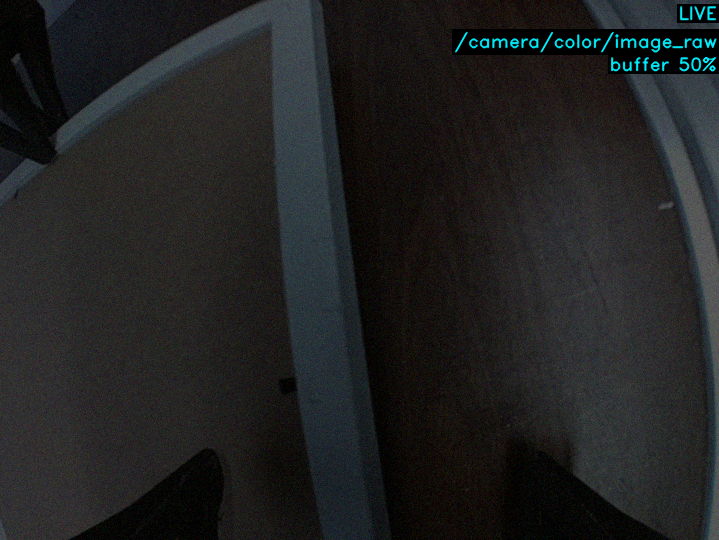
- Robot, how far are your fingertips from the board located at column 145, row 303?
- 10.8cm
